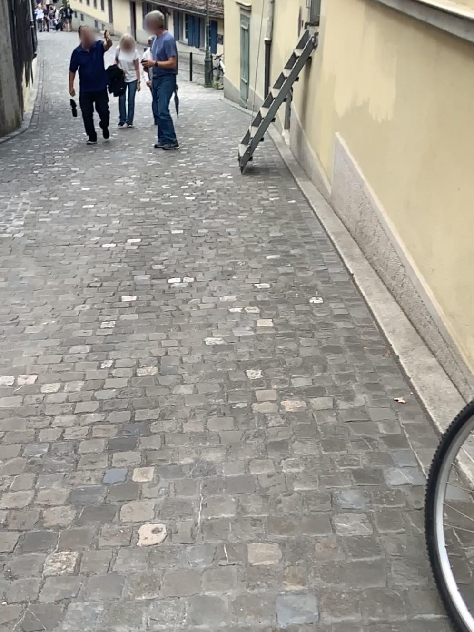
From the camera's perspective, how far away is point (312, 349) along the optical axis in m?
3.47

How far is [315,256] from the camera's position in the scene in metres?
4.98

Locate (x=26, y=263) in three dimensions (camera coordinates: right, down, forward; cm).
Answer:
(-135, -34, 488)

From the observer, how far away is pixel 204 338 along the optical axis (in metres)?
3.61

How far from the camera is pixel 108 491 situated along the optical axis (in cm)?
240

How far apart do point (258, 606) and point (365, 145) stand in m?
3.53

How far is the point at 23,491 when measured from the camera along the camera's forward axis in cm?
242

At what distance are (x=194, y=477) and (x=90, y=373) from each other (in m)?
0.98

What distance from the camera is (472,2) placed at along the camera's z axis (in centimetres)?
287

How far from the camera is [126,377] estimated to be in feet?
10.5

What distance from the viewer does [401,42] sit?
3.96 m

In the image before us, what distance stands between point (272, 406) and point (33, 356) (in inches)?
47.4

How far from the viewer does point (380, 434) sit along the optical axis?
2.68m

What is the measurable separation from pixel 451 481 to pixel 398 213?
196 centimetres

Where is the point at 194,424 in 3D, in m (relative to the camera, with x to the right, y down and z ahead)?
(-0.16, 0.40, 2.80)

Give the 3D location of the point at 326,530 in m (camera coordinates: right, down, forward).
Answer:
(0.26, 0.62, 2.17)
